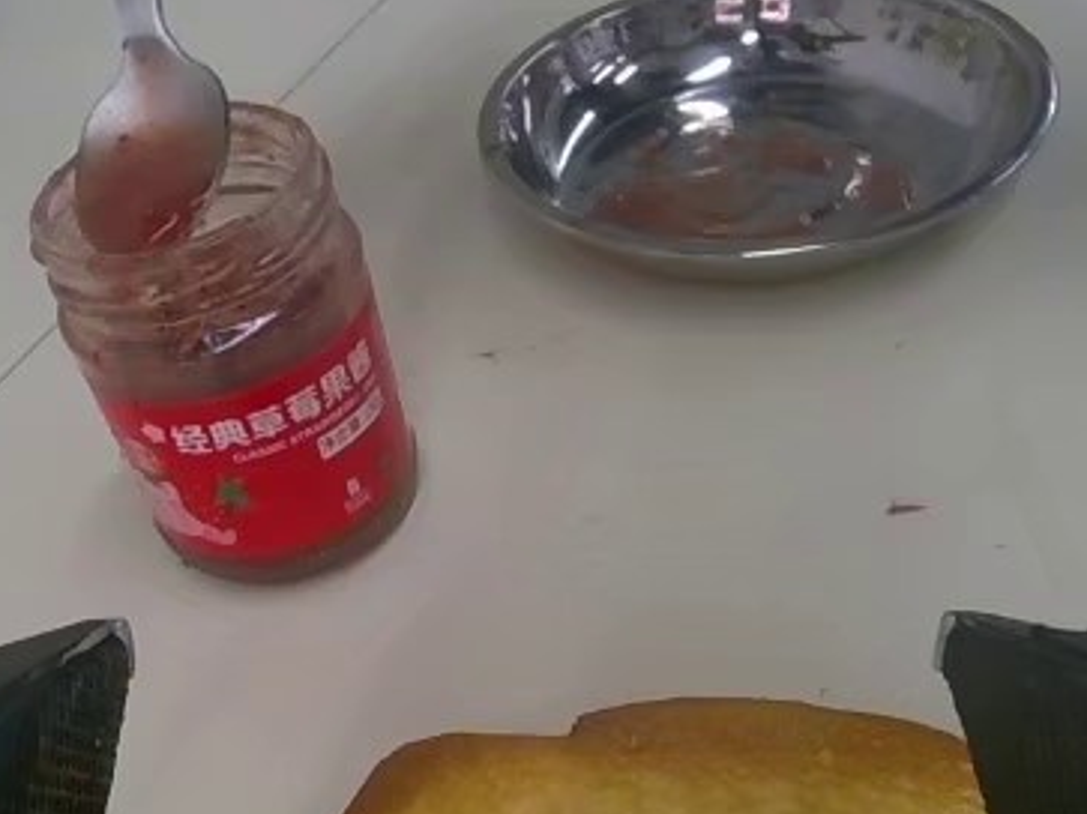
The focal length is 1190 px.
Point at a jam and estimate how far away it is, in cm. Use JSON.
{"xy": [232, 348], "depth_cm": 20.7}
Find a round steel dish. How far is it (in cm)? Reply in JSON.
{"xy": [771, 109], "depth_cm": 32.8}
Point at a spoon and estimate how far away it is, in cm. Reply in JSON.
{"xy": [145, 79], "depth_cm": 19.6}
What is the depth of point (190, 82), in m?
0.198
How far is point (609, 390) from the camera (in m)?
0.275
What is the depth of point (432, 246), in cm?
33.0
